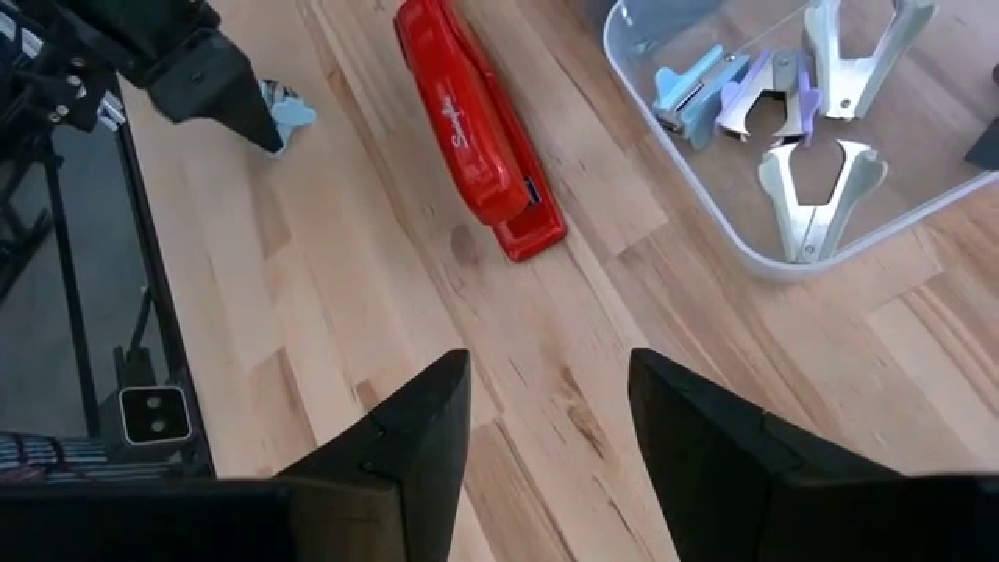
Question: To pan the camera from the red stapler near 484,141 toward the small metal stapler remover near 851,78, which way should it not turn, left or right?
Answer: left

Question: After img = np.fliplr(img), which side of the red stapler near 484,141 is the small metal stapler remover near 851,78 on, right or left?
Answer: left

